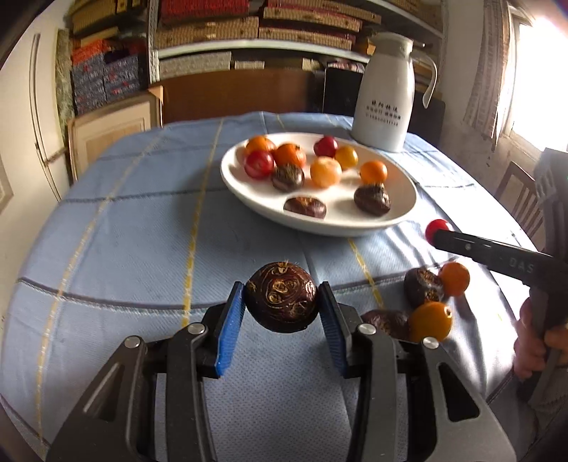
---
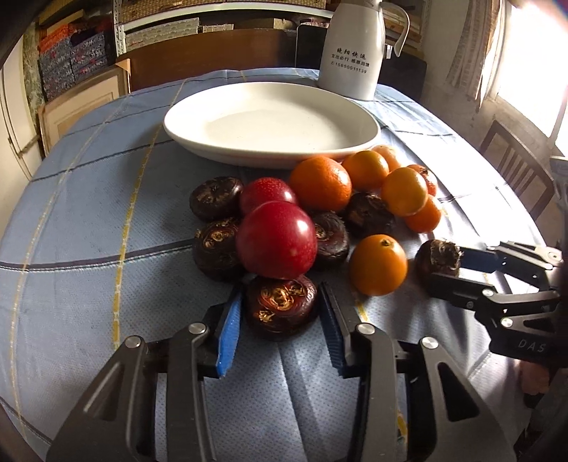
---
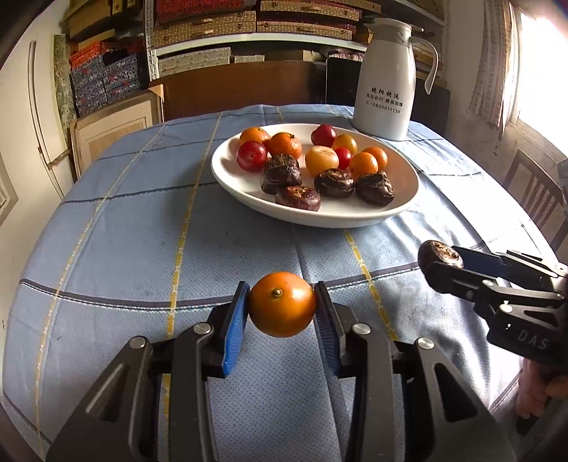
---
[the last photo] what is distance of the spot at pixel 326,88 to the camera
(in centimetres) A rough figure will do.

101 centimeters.

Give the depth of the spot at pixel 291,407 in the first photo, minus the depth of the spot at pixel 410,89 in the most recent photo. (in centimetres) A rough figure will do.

-23 centimeters.

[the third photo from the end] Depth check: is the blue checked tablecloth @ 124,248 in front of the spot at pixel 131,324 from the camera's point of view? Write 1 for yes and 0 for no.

0

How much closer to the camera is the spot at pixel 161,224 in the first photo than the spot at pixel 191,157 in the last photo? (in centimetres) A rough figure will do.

10 centimeters.

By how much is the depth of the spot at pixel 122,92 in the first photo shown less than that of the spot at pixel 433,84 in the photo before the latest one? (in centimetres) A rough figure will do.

16 centimeters.

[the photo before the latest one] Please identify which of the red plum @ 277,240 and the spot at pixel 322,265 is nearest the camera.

The red plum @ 277,240.

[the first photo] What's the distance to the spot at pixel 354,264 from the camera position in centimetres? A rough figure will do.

20 centimeters.

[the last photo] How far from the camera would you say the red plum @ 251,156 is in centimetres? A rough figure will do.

24 centimeters.

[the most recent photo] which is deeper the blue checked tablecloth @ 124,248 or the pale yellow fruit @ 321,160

The pale yellow fruit.

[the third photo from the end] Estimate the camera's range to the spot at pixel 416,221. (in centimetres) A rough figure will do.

25 centimeters.

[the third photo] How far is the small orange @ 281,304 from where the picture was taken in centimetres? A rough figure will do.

10 centimeters.

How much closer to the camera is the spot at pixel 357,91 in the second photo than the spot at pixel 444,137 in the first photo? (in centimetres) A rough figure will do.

76 centimeters.

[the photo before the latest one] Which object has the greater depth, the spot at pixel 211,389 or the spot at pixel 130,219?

The spot at pixel 130,219.

